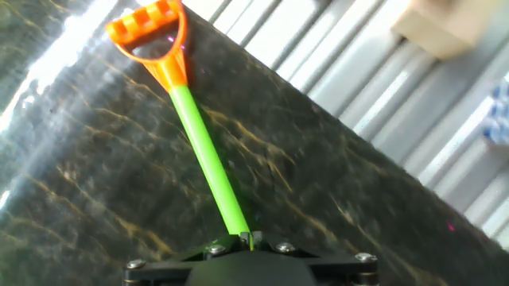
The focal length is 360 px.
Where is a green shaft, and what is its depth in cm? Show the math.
Location: (180, 96)
Endpoints: (201, 164), (218, 156)
Size in the image = √((218 - 201)² + (164 - 156)²) = 19 px
Physical size ≈ 1.9 cm
Distance = focal length · physical size / size in the image = 360 · 1.9 / 19 = 36.0 cm
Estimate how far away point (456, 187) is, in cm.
36.2
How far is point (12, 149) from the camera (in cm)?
38.6
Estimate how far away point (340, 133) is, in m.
0.36
